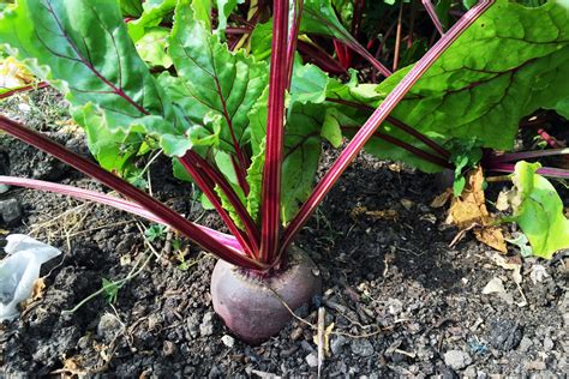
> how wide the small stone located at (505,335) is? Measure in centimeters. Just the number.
2.2
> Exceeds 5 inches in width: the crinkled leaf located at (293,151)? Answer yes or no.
No.
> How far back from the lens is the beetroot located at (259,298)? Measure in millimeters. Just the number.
660
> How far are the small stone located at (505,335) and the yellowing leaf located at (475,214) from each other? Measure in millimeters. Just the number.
114
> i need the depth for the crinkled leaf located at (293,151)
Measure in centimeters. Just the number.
68.8
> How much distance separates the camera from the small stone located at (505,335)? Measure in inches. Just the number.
26.2
